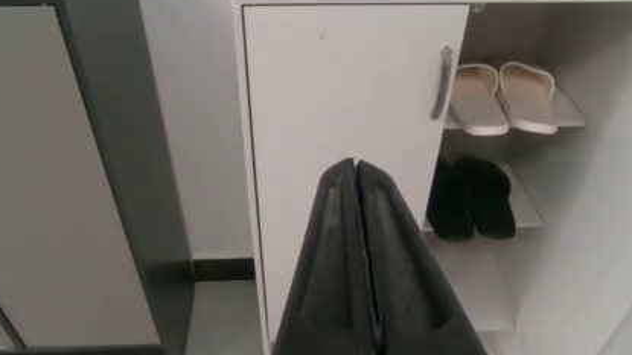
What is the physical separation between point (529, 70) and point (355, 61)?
347 mm

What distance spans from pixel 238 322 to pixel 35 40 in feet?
2.466

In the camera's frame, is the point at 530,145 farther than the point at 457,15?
Yes

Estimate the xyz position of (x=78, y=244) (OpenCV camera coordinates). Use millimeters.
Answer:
(-348, 98, 738)

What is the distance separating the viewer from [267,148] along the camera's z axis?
648mm

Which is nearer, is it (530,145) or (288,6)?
(288,6)

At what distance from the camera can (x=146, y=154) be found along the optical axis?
0.818m

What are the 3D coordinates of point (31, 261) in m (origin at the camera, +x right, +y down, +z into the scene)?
(-0.431, 0.127, 0.761)

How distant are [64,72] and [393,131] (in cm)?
39.1

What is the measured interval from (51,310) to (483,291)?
80.8 cm

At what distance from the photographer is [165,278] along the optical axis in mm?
919

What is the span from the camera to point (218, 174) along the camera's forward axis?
40.16 inches

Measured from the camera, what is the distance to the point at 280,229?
745 millimetres

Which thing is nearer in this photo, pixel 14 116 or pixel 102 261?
pixel 14 116

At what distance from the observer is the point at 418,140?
0.664m

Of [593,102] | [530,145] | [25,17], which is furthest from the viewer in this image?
[530,145]

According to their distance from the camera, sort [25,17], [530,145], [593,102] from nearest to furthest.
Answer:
1. [25,17]
2. [593,102]
3. [530,145]

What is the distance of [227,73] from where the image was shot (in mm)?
883

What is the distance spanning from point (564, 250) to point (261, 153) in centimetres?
52.4

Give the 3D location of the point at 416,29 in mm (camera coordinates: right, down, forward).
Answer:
(110, -162, 567)

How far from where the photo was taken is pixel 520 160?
96.9 centimetres

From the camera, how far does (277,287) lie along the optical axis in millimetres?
828

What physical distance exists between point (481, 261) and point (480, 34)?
1.560ft
